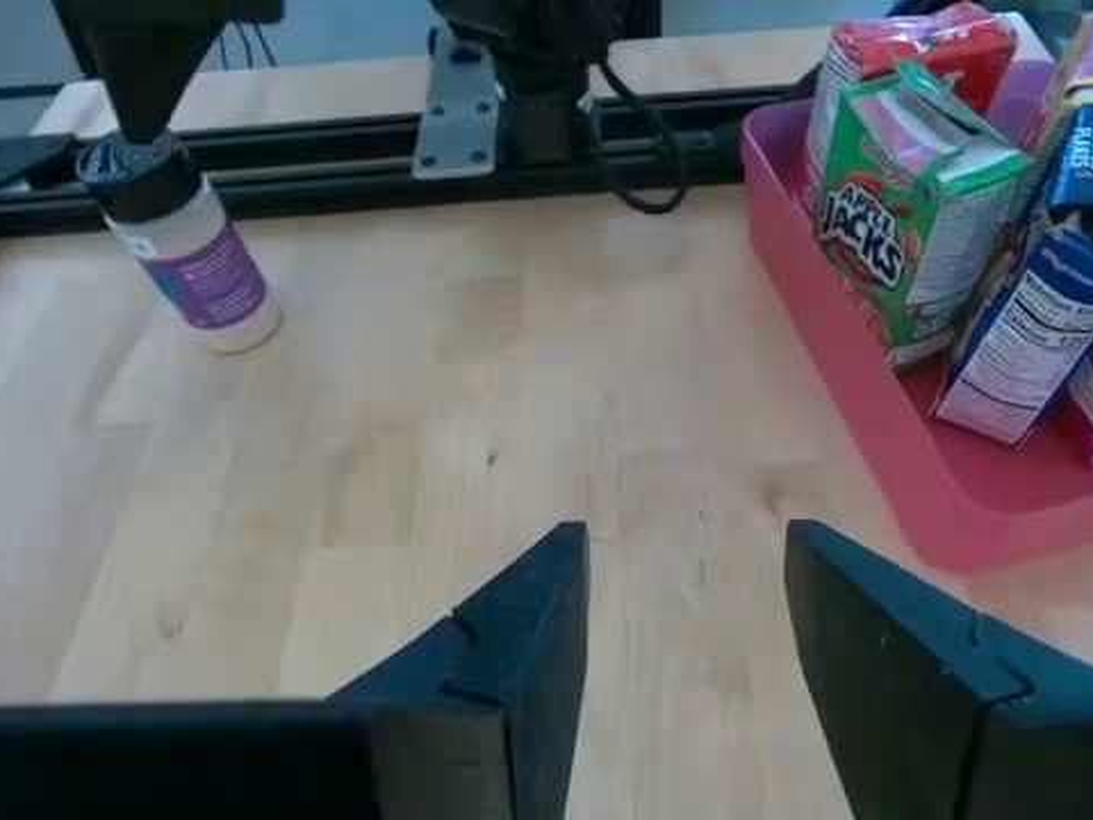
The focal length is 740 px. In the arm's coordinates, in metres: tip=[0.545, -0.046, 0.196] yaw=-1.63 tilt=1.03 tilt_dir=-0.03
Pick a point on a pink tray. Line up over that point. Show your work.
Pink tray: at (973, 513)
Where the gripper would land: (670, 808)
Gap right in the picture: about 0.107 m
Gap up in the picture: about 0.079 m
Picture right, in the arm's axes = (cos(yaw), sin(yaw)) = (cos(-1.63), sin(-1.63)) = (-0.059, -0.998)
Picture up, in the arm's axes = (-sin(yaw), cos(yaw)) = (0.998, -0.059)
Move = gap right * picture right + gap up * picture up = 0.107 * (-0.059, -0.998) + 0.079 * (0.998, -0.059) = (0.073, -0.111) m
New position = tip + move = (0.545, -0.046) + (0.073, -0.111) = (0.618, -0.157) m
Distance to move = sqrt(0.073^2 + (-0.111)^2) = 0.133 m
Lined up already (within 0.02 m)? 0.133 >= 0.02, so no
